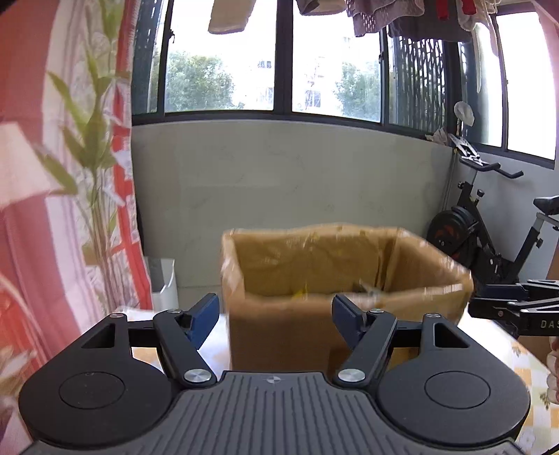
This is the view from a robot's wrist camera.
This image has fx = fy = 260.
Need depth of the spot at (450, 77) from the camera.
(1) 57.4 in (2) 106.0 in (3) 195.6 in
1
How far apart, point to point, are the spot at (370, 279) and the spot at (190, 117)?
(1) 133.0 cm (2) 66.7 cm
1
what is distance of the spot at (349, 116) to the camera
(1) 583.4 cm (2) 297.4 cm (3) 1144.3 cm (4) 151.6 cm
4
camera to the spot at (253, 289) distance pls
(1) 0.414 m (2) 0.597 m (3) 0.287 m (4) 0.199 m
1
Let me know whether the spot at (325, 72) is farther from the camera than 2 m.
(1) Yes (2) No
2
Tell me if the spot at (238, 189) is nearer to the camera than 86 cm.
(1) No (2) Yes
1
